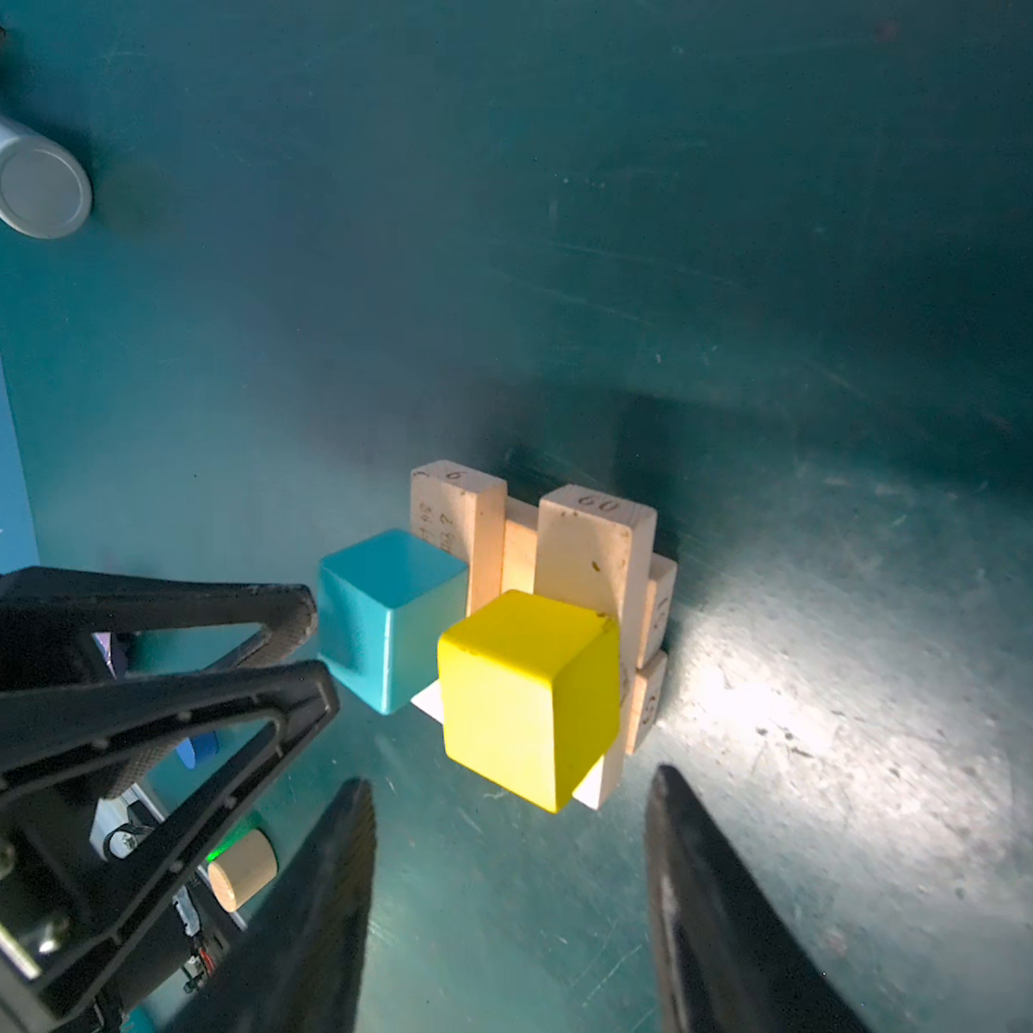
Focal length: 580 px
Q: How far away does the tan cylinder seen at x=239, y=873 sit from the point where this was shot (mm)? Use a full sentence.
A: The tan cylinder seen at x=239, y=873 has a depth from the camera of 343 mm.
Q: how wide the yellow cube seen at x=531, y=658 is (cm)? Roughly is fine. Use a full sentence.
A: The yellow cube seen at x=531, y=658 is roughly 4 cm across.
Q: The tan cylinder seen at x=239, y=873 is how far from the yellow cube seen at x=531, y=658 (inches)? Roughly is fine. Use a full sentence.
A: distance from the yellow cube seen at x=531, y=658 to the tan cylinder seen at x=239, y=873 is roughly 13 in
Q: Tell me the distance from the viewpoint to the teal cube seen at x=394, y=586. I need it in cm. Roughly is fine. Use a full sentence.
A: In camera coordinates, the teal cube seen at x=394, y=586 has a depth of 15 cm.
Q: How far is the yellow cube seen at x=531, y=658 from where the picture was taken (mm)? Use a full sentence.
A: From where the picture was taken, the yellow cube seen at x=531, y=658 is about 120 mm away.
